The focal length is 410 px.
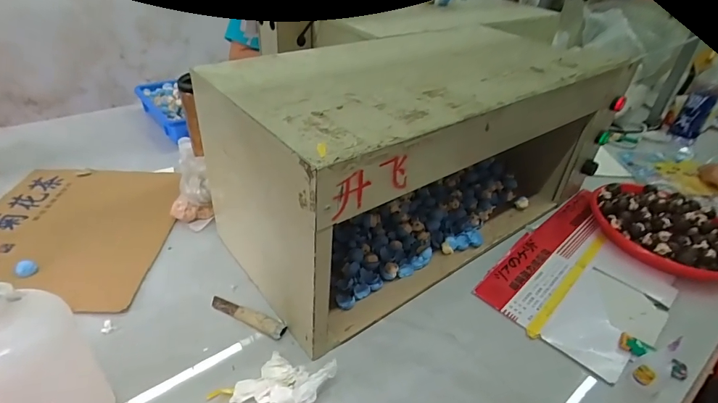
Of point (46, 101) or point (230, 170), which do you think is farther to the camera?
point (46, 101)

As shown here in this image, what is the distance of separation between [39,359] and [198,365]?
0.605 feet

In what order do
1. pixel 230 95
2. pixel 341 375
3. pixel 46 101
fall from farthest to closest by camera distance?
pixel 46 101
pixel 341 375
pixel 230 95

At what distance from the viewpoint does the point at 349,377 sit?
1.661ft

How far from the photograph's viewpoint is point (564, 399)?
1.600ft

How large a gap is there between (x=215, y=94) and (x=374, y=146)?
21.8 centimetres

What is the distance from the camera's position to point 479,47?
2.210 feet

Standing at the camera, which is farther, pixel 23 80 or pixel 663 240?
pixel 23 80

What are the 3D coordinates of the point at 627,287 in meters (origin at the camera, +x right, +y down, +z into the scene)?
(0.407, 0.130, 0.623)

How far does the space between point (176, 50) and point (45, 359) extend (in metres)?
1.899

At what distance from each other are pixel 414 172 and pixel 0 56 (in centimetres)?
196.4

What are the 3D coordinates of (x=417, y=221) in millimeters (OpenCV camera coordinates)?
(97, 33, 681)

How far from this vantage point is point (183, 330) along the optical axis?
0.536 metres

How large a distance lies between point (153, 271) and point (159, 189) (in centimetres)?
19.8

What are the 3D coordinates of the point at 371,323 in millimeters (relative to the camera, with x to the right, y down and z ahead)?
(17, 165, 555)

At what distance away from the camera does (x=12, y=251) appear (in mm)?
615

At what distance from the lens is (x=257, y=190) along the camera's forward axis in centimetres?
47.3

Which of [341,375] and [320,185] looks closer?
[320,185]

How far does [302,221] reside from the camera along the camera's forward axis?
40.0 centimetres

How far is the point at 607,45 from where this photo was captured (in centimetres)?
116.8

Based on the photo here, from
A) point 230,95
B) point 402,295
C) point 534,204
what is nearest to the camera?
point 230,95

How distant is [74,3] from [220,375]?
1.835 meters

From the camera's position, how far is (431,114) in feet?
1.478
